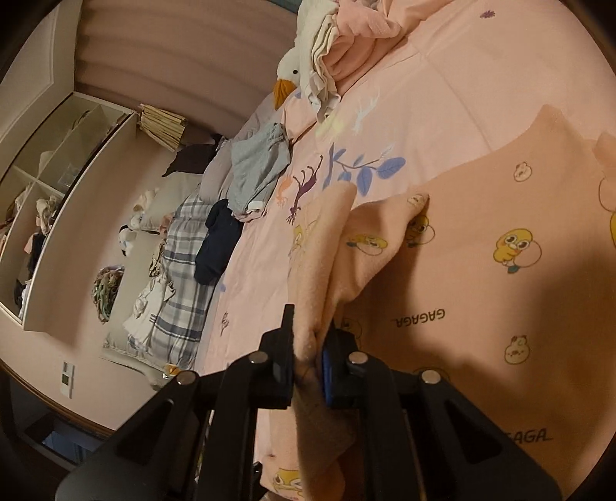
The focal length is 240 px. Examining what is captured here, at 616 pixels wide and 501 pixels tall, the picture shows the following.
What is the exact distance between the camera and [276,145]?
585 millimetres

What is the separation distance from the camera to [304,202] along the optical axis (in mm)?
380

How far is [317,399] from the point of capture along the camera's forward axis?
0.086m

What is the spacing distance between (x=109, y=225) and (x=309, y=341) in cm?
175.8

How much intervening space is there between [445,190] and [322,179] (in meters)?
0.239

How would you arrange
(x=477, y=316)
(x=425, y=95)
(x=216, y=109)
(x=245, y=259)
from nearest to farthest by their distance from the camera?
1. (x=477, y=316)
2. (x=425, y=95)
3. (x=245, y=259)
4. (x=216, y=109)

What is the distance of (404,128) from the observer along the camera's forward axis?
21.2cm

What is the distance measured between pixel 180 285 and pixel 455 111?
936 millimetres

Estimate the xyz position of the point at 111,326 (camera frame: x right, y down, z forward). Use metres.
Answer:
(-1.007, 0.383, 0.848)

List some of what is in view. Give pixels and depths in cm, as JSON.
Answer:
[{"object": "peach garment", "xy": [481, 293], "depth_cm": 9.6}, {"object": "plaid blanket", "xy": [181, 285], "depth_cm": 80.4}]

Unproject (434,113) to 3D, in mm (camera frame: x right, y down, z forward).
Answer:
(122, -134, 177)

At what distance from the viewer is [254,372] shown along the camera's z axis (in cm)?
7.3

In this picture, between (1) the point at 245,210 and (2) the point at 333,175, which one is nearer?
(2) the point at 333,175

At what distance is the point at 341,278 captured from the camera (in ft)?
0.384

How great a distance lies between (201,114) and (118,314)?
1.412 metres

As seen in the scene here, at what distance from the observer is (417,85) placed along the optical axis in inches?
8.27

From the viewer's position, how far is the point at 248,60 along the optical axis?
40.55 inches
